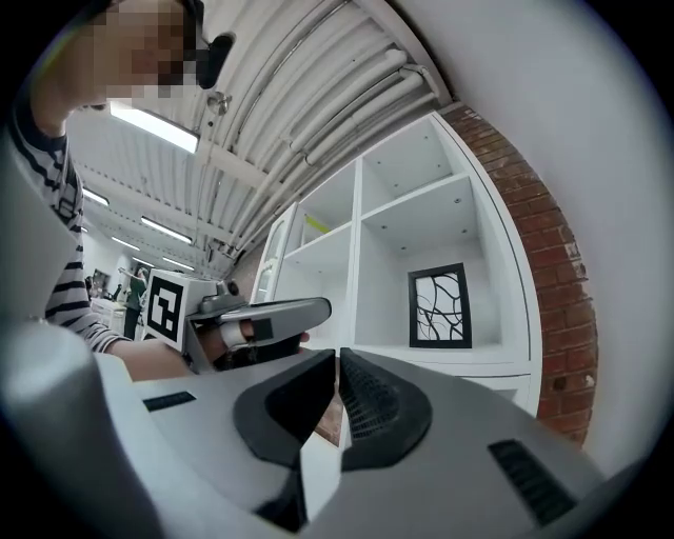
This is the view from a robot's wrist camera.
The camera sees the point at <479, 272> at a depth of 34.5 centimetres.
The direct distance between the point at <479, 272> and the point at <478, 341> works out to 18.1 centimetres.
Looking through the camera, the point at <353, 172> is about 57.5 centimetres away.
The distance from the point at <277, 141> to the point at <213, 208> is 190.3 centimetres.
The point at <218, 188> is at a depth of 188.0 centimetres.
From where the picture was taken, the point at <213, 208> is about 229.9 centimetres away.
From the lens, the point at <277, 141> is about 128.7 centimetres away.
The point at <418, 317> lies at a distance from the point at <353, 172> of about 57.0 centimetres.
